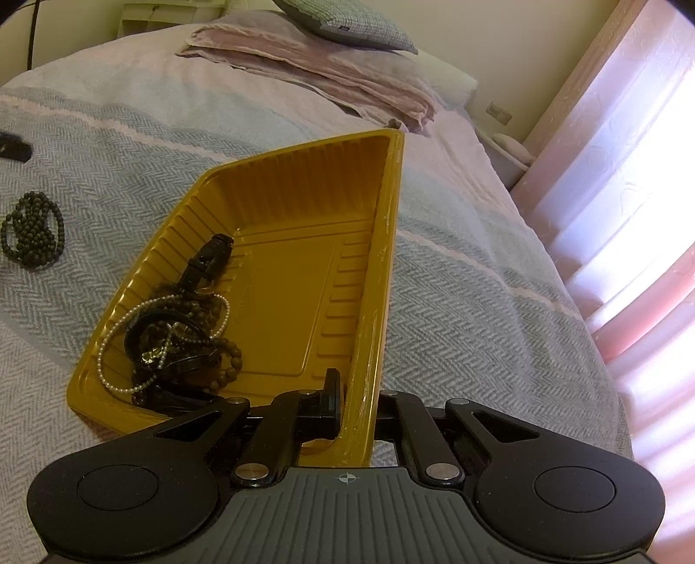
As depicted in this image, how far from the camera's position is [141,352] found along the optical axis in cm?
18.8

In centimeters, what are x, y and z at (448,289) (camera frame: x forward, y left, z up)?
(37.5, -12.1, 1.2)

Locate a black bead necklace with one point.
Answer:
(33, 234)

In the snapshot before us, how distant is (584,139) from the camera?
3.863ft

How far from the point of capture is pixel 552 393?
0.341 meters

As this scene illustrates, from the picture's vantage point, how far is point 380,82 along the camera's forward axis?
72.7 centimetres

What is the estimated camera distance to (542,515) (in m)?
0.037

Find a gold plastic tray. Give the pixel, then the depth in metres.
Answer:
(300,208), 0.303 metres

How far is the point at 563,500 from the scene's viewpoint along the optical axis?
0.129ft

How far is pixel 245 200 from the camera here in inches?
12.15

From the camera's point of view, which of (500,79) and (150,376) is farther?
(500,79)

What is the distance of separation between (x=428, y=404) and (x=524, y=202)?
1.688 metres

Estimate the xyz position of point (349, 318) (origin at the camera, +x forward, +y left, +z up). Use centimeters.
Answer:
(21.8, -0.1, -1.3)

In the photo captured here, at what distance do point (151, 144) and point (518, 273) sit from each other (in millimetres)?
625

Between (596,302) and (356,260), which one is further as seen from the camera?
(596,302)

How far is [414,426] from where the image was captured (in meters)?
0.077

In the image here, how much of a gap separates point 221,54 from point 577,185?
1573mm

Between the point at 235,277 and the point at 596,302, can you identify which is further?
the point at 596,302

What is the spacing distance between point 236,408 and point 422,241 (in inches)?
15.15
